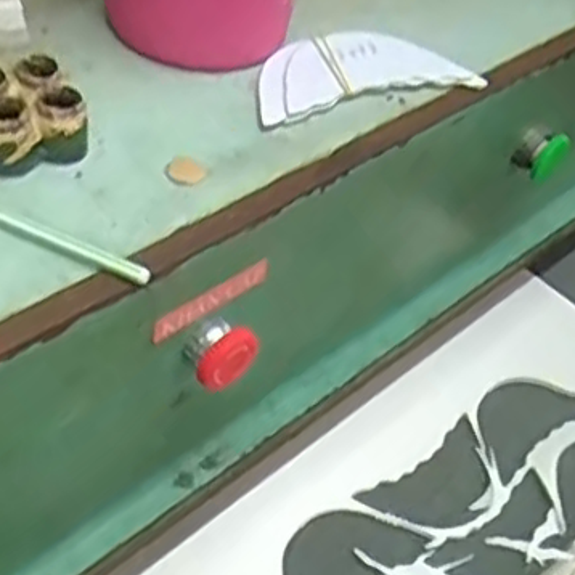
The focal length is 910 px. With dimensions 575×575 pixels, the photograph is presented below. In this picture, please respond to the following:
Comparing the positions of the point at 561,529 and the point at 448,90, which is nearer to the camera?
the point at 448,90

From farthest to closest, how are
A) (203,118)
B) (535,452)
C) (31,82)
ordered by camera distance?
(535,452) > (203,118) > (31,82)

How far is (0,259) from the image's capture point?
1.386 feet

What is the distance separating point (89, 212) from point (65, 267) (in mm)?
44

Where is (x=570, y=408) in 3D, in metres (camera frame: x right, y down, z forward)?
(0.253, 0.109, 0.810)

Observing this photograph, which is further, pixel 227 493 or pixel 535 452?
pixel 535 452

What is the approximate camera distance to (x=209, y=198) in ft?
1.566

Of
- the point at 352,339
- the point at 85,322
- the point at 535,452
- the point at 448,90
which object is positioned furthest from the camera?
the point at 535,452

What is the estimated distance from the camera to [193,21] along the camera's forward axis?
1.854 feet

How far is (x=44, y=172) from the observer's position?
1.564 ft

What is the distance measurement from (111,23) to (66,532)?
0.316 meters

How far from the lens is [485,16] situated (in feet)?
2.201

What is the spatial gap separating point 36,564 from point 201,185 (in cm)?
23.9

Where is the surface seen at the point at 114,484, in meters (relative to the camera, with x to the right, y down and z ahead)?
(-0.106, 0.121, 0.552)

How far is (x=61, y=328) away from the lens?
41.0 centimetres

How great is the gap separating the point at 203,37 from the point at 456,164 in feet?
0.956

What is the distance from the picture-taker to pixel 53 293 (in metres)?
0.415

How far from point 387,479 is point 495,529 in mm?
92

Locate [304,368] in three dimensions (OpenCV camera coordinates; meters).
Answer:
(0.012, 0.058, 0.649)

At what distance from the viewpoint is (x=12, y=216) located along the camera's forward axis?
0.442 meters

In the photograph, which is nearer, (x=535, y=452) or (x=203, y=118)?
(x=203, y=118)

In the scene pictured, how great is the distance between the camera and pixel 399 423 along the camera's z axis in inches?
30.78

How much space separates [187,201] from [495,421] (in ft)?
1.403
